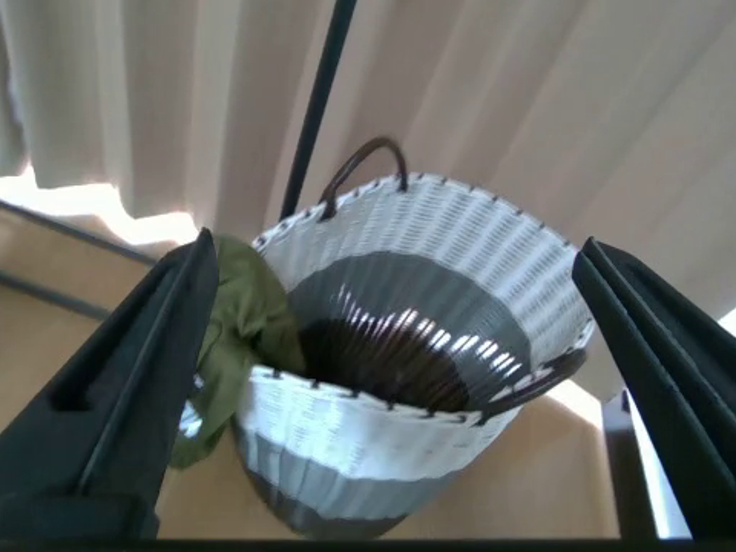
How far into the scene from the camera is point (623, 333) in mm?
160

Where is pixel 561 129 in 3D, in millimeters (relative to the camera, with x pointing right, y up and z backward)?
(304, 229, -785)

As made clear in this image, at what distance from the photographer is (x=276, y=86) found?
2.667 ft

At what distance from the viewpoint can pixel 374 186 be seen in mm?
699

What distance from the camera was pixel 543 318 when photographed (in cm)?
73.8

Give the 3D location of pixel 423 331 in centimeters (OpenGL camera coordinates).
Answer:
(9.9, -9.9, -88.0)

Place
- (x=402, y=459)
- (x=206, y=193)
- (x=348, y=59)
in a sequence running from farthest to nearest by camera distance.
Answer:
(x=206, y=193) > (x=348, y=59) > (x=402, y=459)

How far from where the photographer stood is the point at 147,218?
40.97 inches

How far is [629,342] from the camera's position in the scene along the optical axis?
0.156 meters

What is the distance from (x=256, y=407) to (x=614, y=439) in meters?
0.902

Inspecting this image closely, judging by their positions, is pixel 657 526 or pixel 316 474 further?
pixel 657 526

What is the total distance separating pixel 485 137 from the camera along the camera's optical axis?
31.79 inches

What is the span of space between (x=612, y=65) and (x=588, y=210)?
0.259m

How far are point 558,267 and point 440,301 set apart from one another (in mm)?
207

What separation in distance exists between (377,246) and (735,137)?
22.60 inches

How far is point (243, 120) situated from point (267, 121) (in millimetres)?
46

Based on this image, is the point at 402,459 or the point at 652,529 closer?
the point at 402,459

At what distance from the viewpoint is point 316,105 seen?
0.707m

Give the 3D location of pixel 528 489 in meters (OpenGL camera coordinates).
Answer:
(0.308, -0.412, -0.960)

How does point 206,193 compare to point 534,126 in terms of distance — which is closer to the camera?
point 534,126

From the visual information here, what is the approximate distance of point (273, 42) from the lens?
30.04 inches

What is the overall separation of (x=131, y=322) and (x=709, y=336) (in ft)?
0.535

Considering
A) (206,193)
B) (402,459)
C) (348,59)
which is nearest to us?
(402,459)
